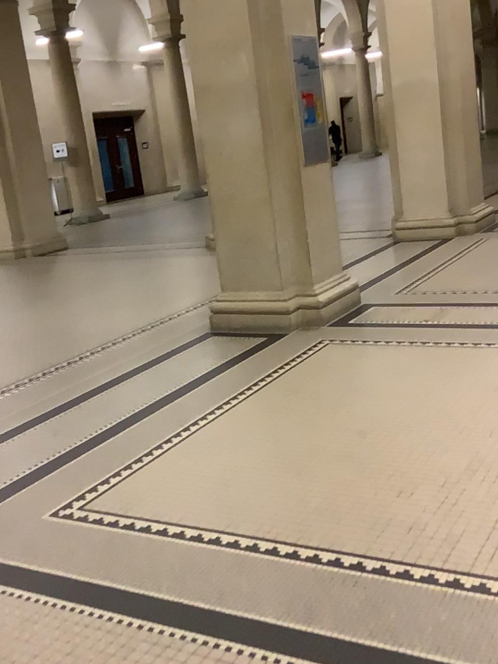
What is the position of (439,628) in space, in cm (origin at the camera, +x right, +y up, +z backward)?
(53, -83, -237)

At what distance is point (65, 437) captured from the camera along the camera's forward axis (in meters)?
4.28

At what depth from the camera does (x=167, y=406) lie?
459 centimetres

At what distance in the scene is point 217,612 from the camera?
2.59 m

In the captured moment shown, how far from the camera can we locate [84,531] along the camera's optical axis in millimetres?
3239

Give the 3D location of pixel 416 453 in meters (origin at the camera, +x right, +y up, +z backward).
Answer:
(0.71, -0.52, -3.58)

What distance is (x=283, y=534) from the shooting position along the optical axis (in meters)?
3.01

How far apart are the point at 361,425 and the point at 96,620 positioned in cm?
174

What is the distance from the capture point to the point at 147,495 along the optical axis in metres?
3.48

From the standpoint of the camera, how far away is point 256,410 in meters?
4.36

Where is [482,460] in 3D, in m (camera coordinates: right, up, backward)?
(0.95, -0.52, -3.41)

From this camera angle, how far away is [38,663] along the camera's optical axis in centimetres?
245

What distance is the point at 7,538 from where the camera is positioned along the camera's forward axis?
10.7 ft
